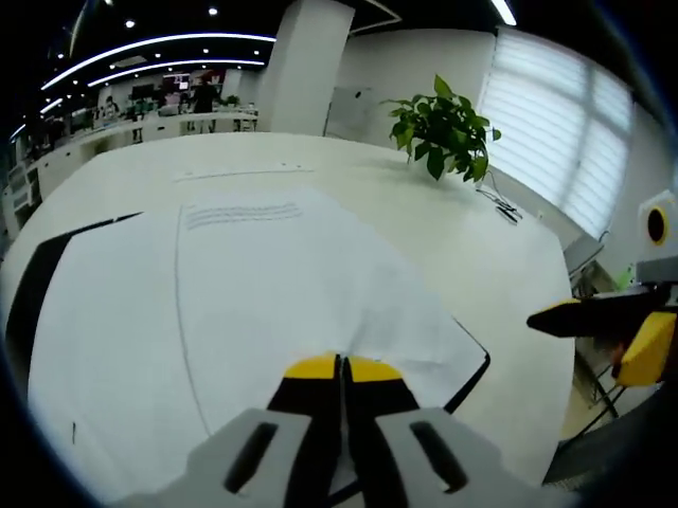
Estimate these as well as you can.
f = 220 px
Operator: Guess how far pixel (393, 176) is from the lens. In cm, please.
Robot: 58.6 cm
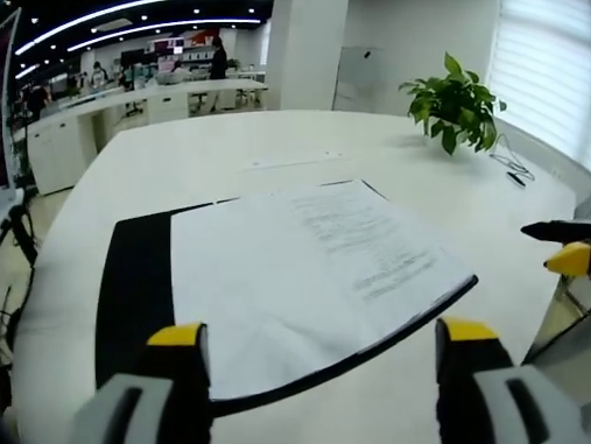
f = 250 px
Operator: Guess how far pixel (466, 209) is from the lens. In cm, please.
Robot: 44.6 cm
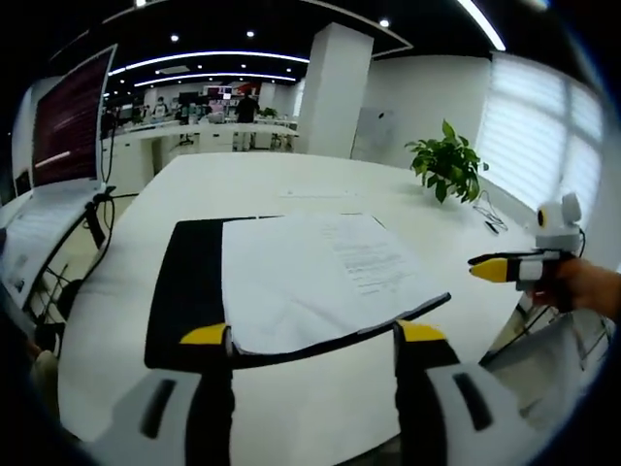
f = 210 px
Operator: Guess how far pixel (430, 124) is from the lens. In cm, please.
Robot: 224.6 cm
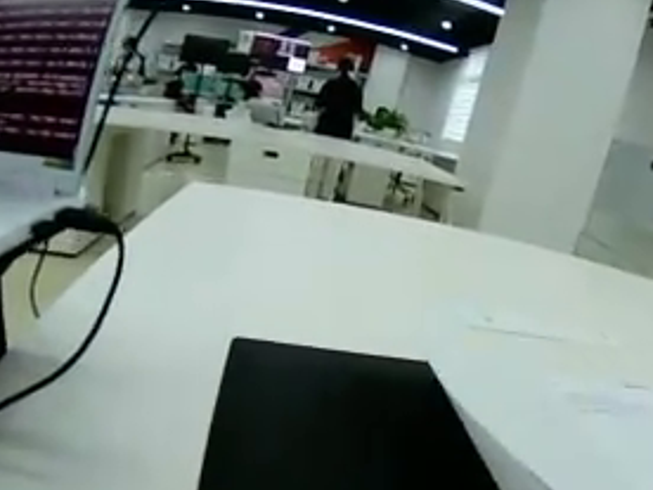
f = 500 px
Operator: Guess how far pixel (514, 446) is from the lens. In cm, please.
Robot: 32.5 cm
